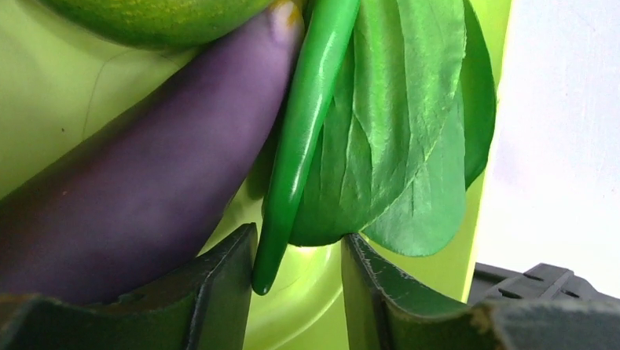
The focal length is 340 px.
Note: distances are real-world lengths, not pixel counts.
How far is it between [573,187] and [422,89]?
285 mm

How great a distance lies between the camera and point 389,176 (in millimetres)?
128

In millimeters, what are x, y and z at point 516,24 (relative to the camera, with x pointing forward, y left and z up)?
(251, -156, 113)

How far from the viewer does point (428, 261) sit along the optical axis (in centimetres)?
17.9

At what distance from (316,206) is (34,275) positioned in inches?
3.35

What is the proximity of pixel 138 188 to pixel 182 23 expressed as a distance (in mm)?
45

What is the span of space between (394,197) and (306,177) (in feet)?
0.114

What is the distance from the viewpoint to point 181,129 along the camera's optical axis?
0.328ft

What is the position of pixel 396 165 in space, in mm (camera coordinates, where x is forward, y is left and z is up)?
(129, -33, 3)

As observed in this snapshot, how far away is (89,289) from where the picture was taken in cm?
8.2

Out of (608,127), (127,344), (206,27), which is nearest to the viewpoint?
(127,344)

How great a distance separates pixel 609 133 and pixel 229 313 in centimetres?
32.2

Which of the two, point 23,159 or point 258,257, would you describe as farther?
point 258,257

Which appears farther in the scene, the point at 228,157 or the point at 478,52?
the point at 478,52

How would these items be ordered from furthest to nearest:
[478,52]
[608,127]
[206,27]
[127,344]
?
[608,127] > [478,52] > [206,27] > [127,344]

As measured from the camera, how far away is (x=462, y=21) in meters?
0.131

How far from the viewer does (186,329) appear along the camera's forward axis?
64 millimetres

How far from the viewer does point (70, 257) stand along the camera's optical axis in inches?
3.16

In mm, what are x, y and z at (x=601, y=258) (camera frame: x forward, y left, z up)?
(356, -314, -90)

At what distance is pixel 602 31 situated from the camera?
0.225 m

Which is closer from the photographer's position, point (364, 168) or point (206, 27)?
point (206, 27)

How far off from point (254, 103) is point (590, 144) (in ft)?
1.007

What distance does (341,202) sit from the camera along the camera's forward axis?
12.9cm
